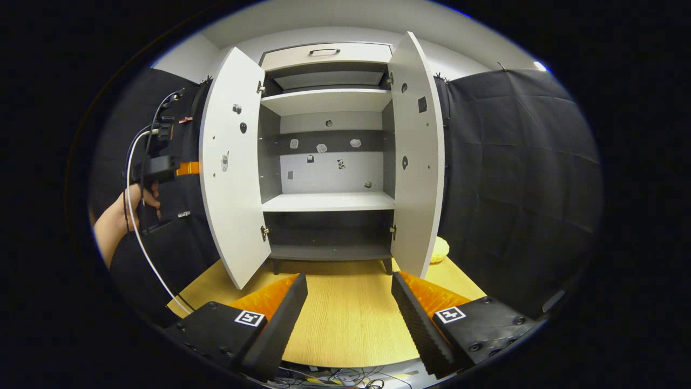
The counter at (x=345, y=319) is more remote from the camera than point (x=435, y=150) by 91 mm.
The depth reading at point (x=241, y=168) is 428 mm.
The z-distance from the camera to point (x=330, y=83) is 640 mm.
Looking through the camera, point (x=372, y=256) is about 555 mm away.
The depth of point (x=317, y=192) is 815 mm.
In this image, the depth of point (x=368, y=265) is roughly 635 mm.
